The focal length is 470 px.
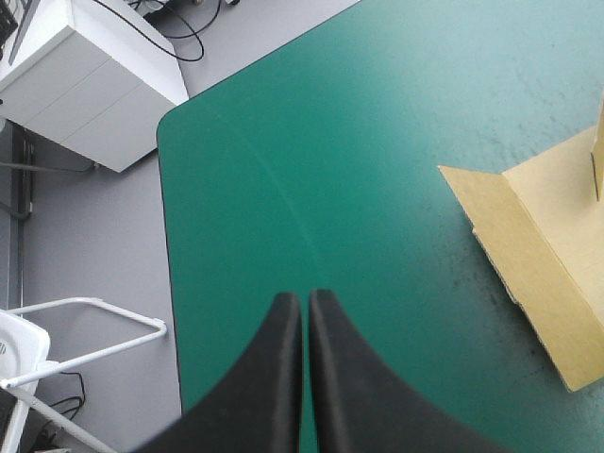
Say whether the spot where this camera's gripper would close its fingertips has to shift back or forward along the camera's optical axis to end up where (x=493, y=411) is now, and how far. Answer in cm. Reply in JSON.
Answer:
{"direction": "forward", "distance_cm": 25.5}

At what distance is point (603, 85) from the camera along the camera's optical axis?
412mm

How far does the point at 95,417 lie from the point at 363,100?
1552mm

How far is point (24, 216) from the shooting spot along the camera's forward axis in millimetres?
2175

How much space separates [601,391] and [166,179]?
51.8 centimetres

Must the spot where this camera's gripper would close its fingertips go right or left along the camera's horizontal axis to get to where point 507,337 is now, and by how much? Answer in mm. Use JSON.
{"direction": "right", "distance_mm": 170}

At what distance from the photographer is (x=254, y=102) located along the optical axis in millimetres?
599

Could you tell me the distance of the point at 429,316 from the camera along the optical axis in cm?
41.9

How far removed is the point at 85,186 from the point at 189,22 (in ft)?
2.88

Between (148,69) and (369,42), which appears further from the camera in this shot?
(148,69)

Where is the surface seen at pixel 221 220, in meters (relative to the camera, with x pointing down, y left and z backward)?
(0.020, 0.093, -0.563)

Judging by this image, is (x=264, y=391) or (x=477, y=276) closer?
(x=264, y=391)

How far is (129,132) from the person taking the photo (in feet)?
5.90

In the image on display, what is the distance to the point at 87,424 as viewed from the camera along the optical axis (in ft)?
5.24

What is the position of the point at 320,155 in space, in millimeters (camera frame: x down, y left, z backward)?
(-55, -25, -527)

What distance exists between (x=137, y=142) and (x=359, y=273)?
158.6 cm

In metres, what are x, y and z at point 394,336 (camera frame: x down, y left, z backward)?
(0.122, -0.088, -0.428)

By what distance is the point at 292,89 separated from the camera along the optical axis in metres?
0.58

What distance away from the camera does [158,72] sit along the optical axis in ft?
5.88

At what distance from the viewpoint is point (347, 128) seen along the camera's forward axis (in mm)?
522

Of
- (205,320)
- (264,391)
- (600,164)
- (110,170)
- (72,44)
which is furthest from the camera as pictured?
(110,170)

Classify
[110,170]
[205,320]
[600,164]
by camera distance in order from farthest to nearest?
[110,170]
[205,320]
[600,164]

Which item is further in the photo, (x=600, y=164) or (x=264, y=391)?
(x=600, y=164)

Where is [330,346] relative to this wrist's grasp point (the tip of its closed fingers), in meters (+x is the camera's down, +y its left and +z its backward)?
(-0.004, -0.005, 0.032)

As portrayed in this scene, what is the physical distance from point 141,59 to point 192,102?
1.21 m

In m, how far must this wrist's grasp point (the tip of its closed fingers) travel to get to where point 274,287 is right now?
0.39

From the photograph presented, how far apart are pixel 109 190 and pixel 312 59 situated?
163.4 centimetres
